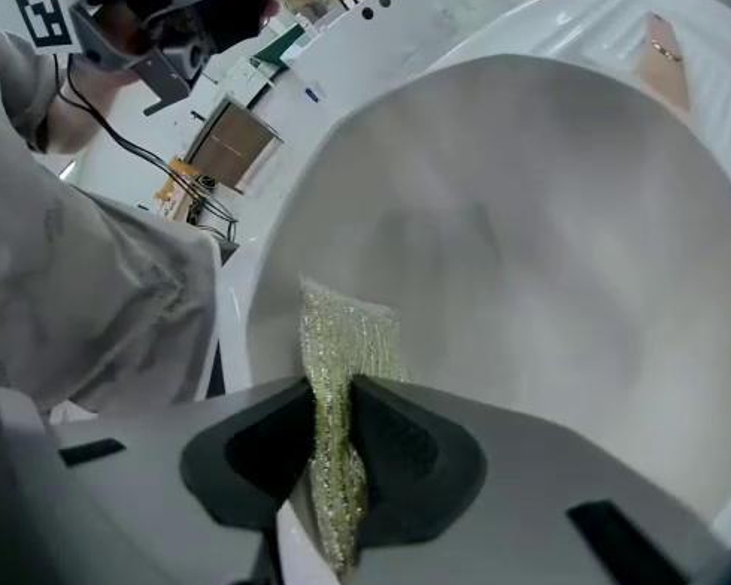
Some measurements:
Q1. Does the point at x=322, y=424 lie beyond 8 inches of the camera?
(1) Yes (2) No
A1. 2

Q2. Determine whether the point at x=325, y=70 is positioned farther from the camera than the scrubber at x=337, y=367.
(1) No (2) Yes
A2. 2

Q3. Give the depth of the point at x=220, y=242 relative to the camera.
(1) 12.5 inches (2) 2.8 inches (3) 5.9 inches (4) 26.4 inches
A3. 1

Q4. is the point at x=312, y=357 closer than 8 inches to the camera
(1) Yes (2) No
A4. 1

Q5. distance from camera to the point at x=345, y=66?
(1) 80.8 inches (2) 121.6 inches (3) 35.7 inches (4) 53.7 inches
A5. 4

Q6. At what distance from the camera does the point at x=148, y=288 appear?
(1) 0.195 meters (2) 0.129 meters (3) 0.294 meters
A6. 1

